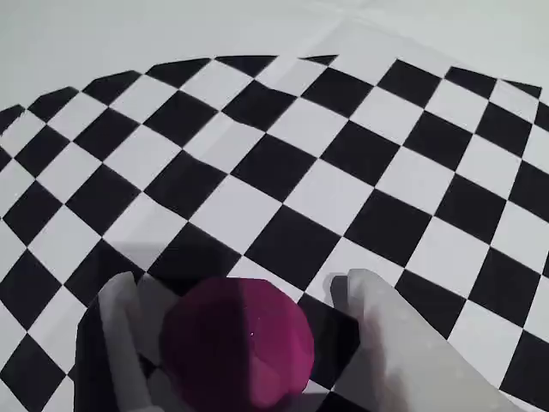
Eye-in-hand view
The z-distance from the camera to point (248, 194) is 0.141 metres.
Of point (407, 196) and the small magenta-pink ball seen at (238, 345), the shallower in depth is the small magenta-pink ball seen at (238, 345).
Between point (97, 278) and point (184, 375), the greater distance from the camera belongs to point (97, 278).
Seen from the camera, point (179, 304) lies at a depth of 0.094 metres.
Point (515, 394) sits 0.106 metres from the camera.
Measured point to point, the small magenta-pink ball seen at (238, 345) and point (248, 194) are 0.063 metres apart.
